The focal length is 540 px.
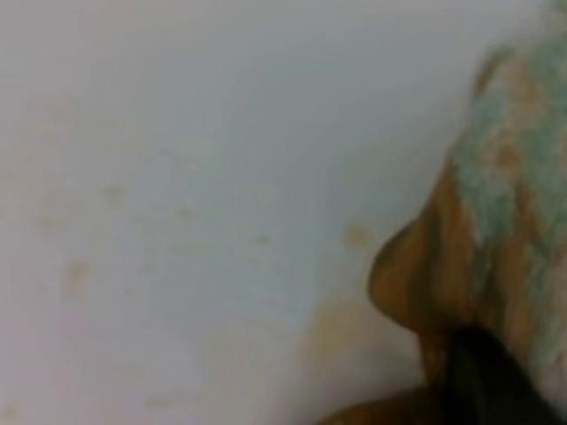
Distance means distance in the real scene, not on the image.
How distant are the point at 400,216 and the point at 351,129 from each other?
28mm

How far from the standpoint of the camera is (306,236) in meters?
0.151

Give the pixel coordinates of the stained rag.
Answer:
[505, 195]

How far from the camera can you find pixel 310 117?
0.154 meters

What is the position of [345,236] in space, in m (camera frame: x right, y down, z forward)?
(0.020, 0.002, 0.151)

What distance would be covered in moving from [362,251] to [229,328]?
0.140 ft

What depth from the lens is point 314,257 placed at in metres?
0.151

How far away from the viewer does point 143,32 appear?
0.154 metres

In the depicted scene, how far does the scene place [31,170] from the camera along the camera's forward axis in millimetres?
150

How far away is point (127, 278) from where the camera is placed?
149 mm

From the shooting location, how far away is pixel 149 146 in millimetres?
151

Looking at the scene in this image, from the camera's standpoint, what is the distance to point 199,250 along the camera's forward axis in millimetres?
150

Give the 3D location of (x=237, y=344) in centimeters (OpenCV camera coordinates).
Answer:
(-1.0, 3.2, 14.9)

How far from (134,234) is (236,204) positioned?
0.030 meters

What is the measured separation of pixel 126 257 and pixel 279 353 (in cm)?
5.0
